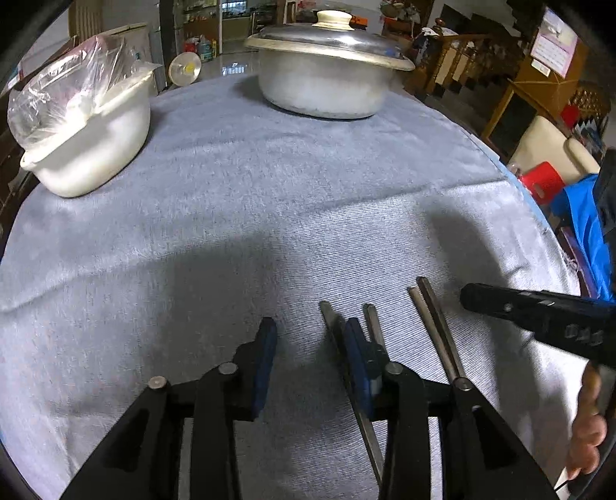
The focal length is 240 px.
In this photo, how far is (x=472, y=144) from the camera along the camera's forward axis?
0.306m

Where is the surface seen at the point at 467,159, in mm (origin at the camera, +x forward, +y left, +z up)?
(265, -237, 154)

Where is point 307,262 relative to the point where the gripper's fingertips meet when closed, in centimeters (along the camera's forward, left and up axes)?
(2.0, 0.0, 3.6)

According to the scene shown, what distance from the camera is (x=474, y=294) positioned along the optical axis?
0.129 m

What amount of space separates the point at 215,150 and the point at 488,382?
1.012 ft

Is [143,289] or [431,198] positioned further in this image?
[431,198]

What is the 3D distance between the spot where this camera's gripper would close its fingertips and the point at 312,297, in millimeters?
17

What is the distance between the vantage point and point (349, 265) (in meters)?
0.153

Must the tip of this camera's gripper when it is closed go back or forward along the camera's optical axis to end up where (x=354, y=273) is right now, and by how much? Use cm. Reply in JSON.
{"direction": "forward", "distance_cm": 2.0}

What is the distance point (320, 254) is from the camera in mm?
154

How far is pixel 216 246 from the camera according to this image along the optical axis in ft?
0.485

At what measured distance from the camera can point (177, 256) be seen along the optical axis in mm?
141

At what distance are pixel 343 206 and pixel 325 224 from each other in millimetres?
25

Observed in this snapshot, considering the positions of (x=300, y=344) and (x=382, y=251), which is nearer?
(x=300, y=344)

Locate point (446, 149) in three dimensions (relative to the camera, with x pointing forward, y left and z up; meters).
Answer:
(0.265, -0.198, 0.163)

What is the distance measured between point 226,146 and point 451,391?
0.819 feet

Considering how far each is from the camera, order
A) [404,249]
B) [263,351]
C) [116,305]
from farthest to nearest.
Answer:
[404,249] > [116,305] > [263,351]

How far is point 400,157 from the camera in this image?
8.95 inches

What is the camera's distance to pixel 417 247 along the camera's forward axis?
0.168 meters

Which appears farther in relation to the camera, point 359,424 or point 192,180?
point 192,180

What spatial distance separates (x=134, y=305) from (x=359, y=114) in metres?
0.302

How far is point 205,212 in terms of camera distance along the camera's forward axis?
0.161 meters

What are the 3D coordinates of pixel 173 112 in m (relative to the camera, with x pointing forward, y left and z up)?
(0.241, 0.188, 0.212)

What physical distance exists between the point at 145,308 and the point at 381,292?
151mm

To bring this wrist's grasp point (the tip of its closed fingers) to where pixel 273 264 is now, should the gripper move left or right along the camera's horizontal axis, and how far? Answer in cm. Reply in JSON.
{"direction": "left", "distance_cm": 2.1}

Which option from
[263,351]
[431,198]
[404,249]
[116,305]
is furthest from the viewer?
[431,198]

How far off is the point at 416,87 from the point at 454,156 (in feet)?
9.711
